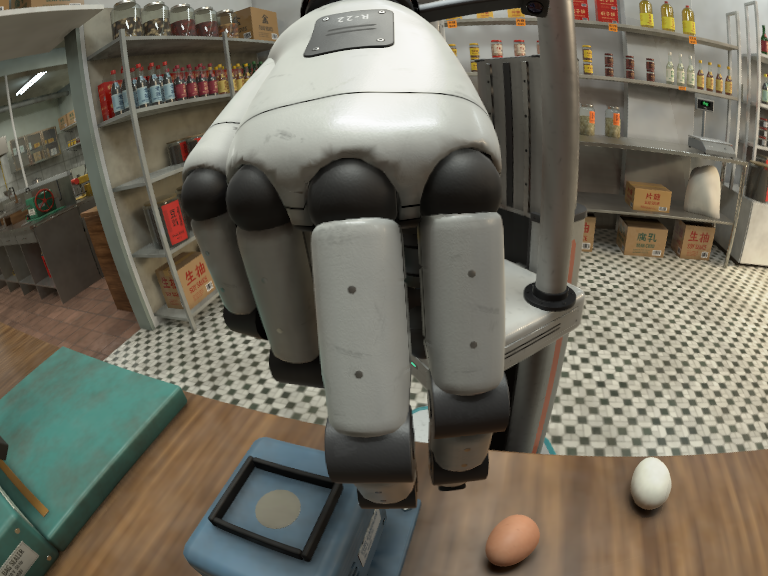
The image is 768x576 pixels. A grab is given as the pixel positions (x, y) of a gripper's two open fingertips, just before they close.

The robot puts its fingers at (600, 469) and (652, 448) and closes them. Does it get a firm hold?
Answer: No

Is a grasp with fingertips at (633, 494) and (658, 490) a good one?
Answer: No

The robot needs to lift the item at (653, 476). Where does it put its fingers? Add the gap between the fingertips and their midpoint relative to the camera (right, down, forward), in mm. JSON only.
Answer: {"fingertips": [[612, 501], [672, 475]], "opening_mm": 85, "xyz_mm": [270, 208, 306]}

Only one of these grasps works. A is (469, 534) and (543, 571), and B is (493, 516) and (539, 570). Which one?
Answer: B

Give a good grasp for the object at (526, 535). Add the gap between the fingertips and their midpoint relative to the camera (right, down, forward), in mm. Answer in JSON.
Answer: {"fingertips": [[485, 521], [540, 568]], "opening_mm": 73, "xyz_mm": [118, 235, 291]}

